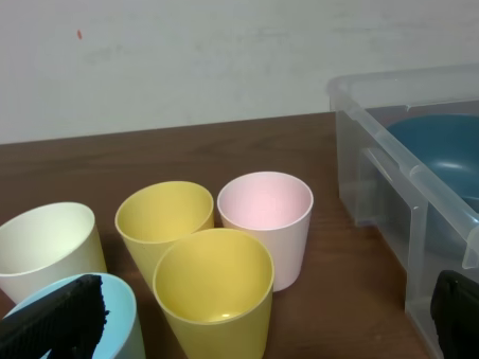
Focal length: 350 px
**I'm trying to figure out which is closer to the gripper's fingertips, the pink cup located at <266, 198> or the white cup located at <40, 249>. Which is it?
Options: the white cup | the pink cup**
the pink cup

**To bring the pink cup located at <266, 198> to the yellow cup located at <165, 212>, should the robot move it toward the left or the right side of the image?
Options: right | left**
left

